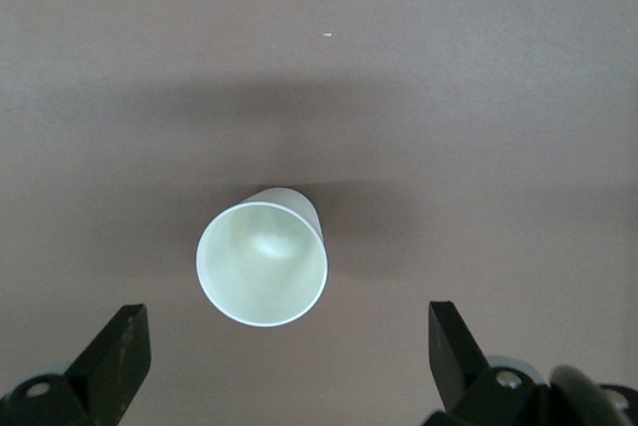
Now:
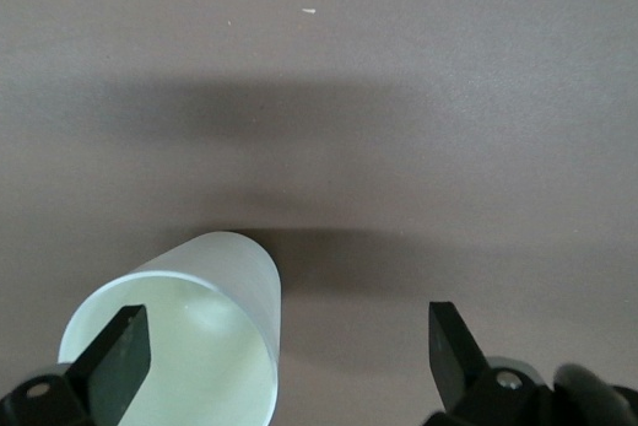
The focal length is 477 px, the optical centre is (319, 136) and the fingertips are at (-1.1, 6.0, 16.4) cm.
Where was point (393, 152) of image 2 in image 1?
[390, 127]
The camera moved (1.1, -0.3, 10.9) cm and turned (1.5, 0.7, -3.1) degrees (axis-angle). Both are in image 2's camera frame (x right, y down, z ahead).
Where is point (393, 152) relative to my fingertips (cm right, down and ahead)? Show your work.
Same point in image 1: (390, 127)
Lens distortion: small
Corrected for the turn = (390, 127) rotated by (-1.5, -0.7, 3.1) degrees = (384, 143)
Shift in x = 384 − 393 = -9 px, too small to triangulate
Estimated depth ≈ 22.9 cm
Right of the camera = (x − centre x) × depth ÷ focal length = (393 − 319) × 22.9 ÷ 477 = 3.6 cm
Down from the camera = (y − centre y) × depth ÷ focal length = (152 − 136) × 22.9 ÷ 477 = 0.8 cm
From the fingertips = (right, down, depth) − fingertips = (3.6, 0.8, 22.9) − (-1.1, 6.0, 16.4) = (4.7, -5.2, 6.5) cm
Between the fingers? no
